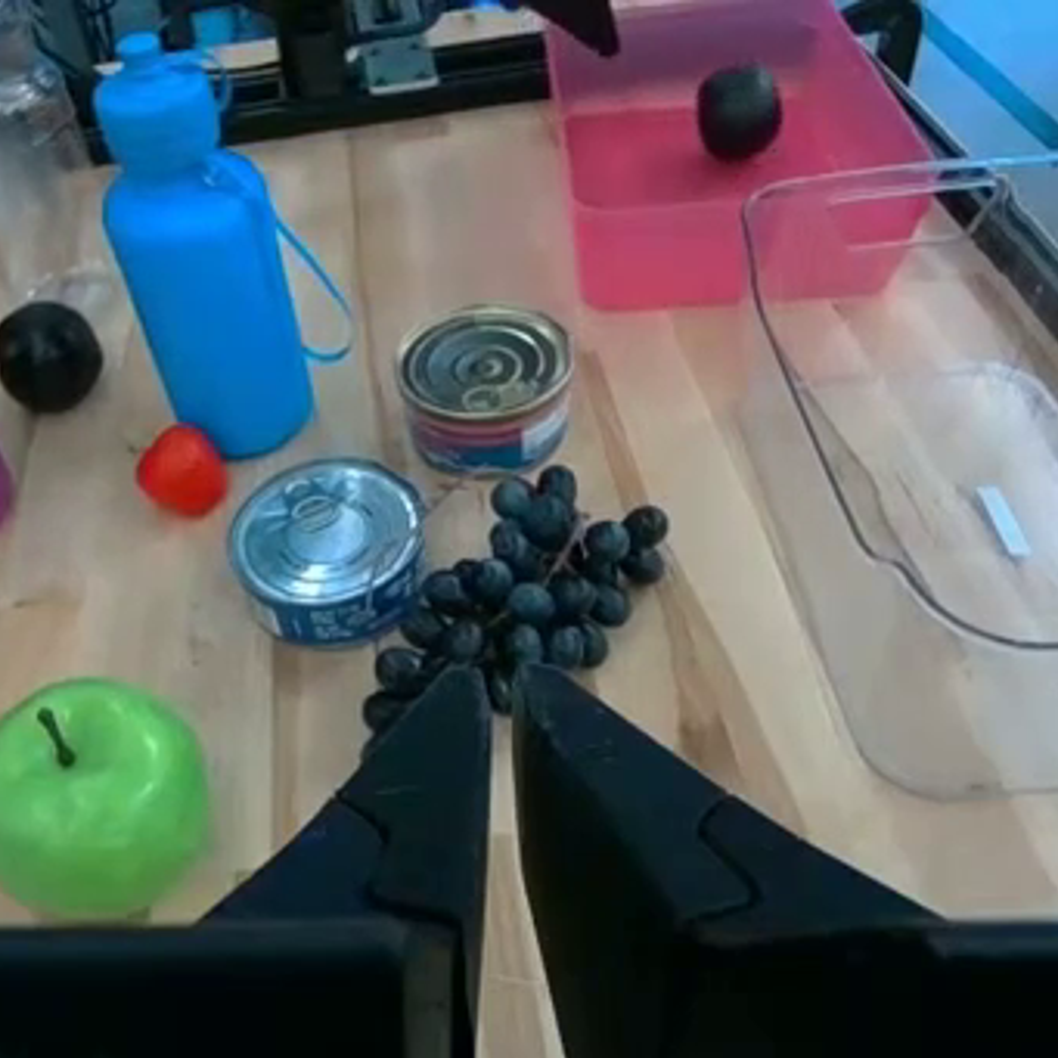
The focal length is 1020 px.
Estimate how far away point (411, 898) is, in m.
0.061
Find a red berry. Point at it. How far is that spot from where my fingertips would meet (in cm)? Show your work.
Where the fingertips would meet: at (516, 724), depth ≈ 10.9 cm
Red berry: at (181, 470), depth ≈ 47.5 cm
Ahead = object depth − fingertip depth = 47.5 − 10.9 = 36.6 cm
Right of the fingertips ≈ -12.1 cm
Down from the fingertips ≈ -5.7 cm
Distance = √(ahead² + right² + down²) = √(36.6² + (-12.1)² + (-5.7)²) = 39.0 cm
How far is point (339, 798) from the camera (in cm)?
7.6
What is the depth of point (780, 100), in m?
0.694
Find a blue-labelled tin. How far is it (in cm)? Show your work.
Pixel: (324, 544)
Edge pixels: (231, 552), (420, 552)
Size in the image = 420 − 231 = 189 px
Real size ≈ 8.0 cm
Distance from the camera = focal length × real size ÷ size in the image = 1020 × 8.0 ÷ 189 = 43.2 cm
